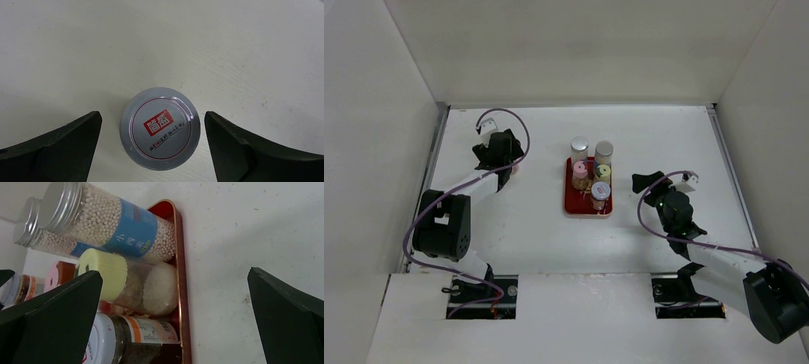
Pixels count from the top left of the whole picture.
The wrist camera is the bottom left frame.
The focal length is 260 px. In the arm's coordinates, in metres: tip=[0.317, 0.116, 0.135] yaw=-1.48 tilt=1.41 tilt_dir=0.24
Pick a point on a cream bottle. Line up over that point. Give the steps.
Cream bottle: at (126, 279)
Going straight down, the gripper lands at: (270, 306)
Error right in the image ~ -0.102 m
Error up in the image ~ 0.031 m
Image right, in the arm's axes = (cos(yaw), sin(yaw)) = (cos(-1.48), sin(-1.48)) = (0.091, -0.996)
Image up, in the arm's axes = (-sin(yaw), cos(yaw)) = (0.996, 0.091)
Move = error right * image right + error up * image up = -0.102 * (0.091, -0.996) + 0.031 * (0.996, 0.091) = (0.022, 0.104) m
New position = tip + move = (0.317, 0.116) + (0.022, 0.104) = (0.339, 0.220) m
Distance to move = sqrt(0.022**2 + 0.104**2) = 0.106 m
Already lined up (within 0.02 m)? 0.106 >= 0.02, so no
